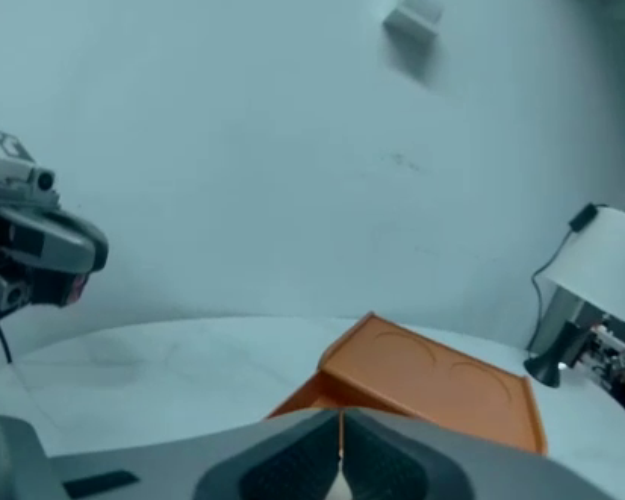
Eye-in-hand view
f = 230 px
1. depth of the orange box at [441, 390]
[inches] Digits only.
7.3
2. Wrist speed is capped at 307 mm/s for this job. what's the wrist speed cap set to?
The wrist speed cap is 307 mm/s.
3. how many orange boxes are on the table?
There is one orange box on the table.
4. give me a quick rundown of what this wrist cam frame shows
An orange box sits on a white table against a pale wall, with the gripper's dark fingertips at the bottom and other robot hardware at the left and right edges.
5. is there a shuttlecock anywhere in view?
No, there's no shuttlecock in view.
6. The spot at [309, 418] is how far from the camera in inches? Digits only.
3.4
